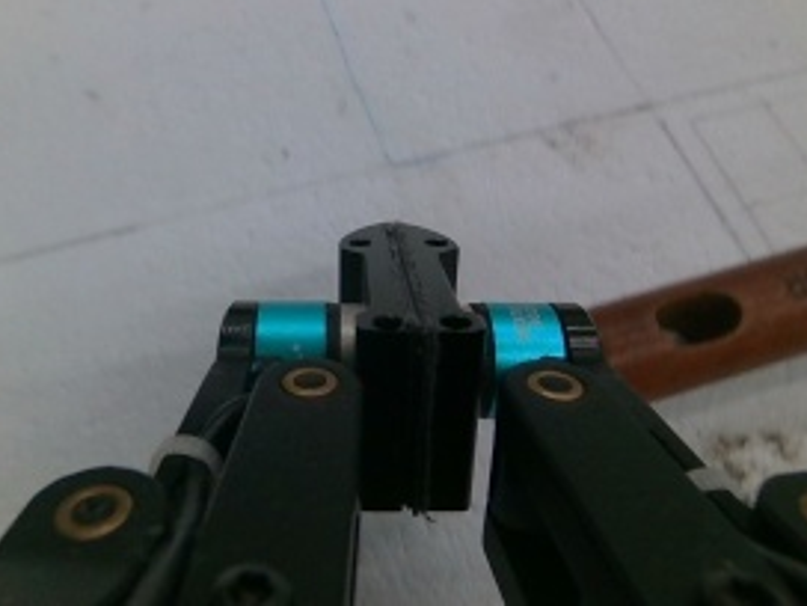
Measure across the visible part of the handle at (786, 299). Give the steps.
True size ≈ 1.8 cm
Opposite edges: (774, 258), (802, 352)
Size in pixels = √((802 − 774)² + (352 − 258)²) = 98 px
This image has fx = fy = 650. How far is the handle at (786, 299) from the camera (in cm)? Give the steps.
Distance from the camera = focal length × true size ÷ size in pixels = 650 × 1.8 ÷ 98 = 11.9 cm
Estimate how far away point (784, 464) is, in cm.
11.3
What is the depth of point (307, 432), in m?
0.064
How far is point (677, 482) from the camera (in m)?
0.056
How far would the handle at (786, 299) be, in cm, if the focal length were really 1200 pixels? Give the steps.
Distance from the camera = focal length × true size ÷ size in pixels = 1200 × 1.8 ÷ 98 = 22.0 cm
